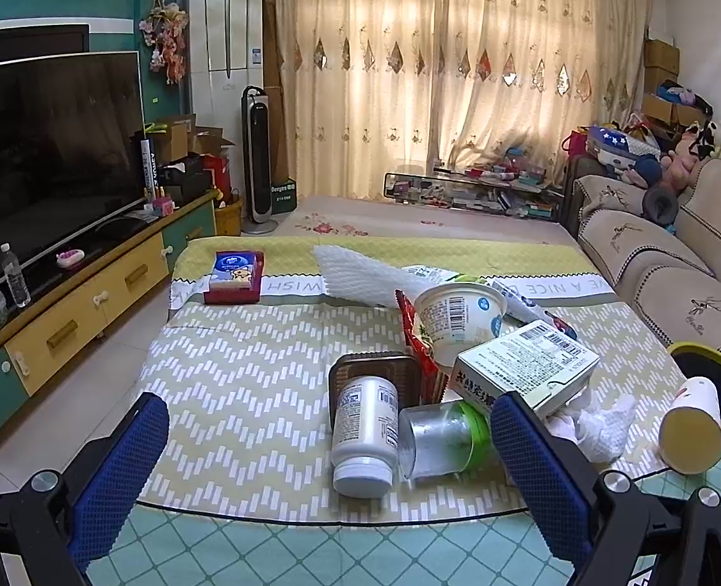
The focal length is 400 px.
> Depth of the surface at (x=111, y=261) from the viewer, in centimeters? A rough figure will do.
That's 144 centimeters.
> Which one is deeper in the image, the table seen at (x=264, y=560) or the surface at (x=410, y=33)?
The farther one is the surface at (x=410, y=33).
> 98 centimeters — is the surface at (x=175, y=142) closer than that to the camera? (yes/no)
No.
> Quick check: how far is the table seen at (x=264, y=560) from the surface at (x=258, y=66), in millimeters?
About 2850 millimeters apart.
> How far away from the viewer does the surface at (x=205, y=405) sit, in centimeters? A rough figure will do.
Maybe 33 centimeters.
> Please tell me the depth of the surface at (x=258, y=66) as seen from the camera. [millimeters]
Estimated at 2365 millimeters.
